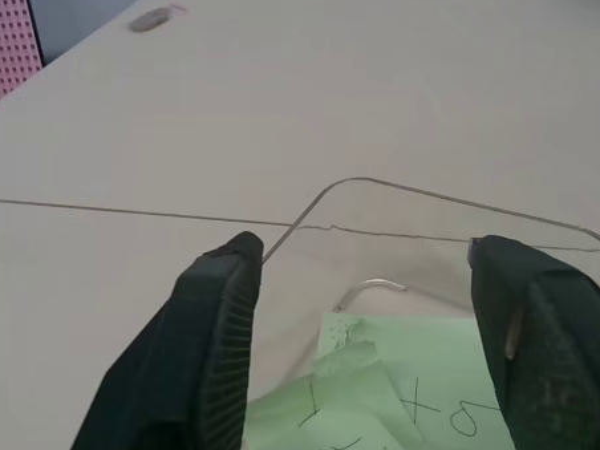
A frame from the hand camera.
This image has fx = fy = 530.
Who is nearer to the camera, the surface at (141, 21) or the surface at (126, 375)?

The surface at (126, 375)

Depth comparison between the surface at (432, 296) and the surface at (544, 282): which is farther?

The surface at (432, 296)

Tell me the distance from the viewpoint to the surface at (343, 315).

209 mm

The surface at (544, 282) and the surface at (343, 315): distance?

141 mm

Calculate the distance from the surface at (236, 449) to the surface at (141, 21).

609 mm

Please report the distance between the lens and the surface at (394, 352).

191 mm

